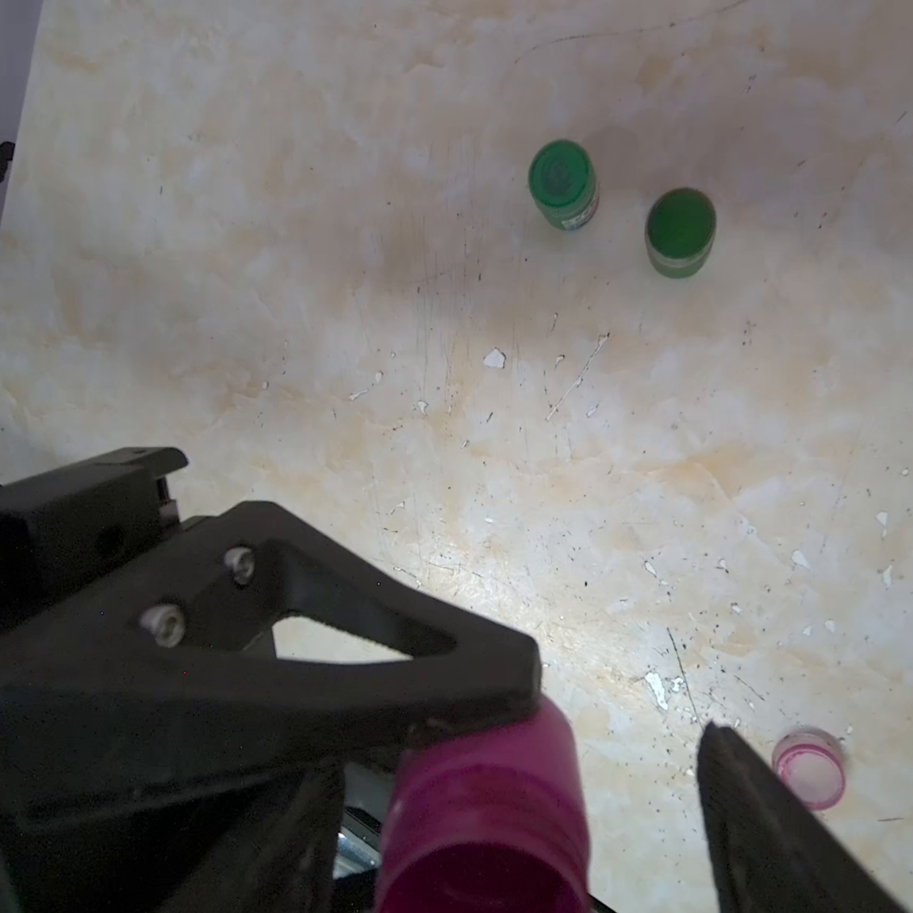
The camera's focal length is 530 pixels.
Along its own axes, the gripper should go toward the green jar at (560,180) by 0.019 meters to the right and 0.084 meters up.
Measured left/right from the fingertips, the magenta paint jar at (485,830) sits 0.005 meters to the left.
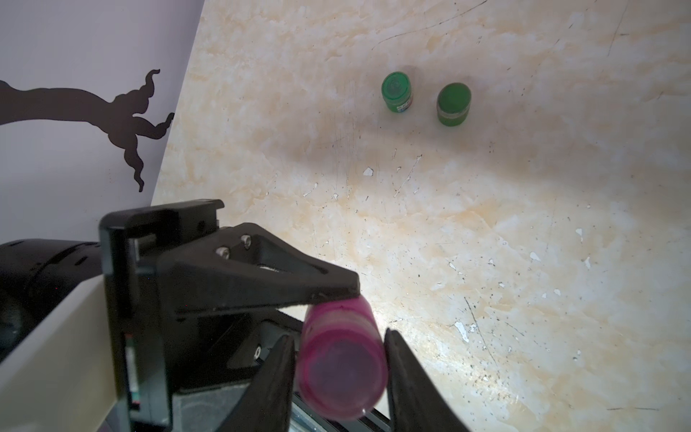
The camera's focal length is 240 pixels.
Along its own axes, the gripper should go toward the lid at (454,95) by 0.121 meters to the right and 0.073 meters up.
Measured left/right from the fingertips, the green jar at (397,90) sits 0.067 meters to the right.
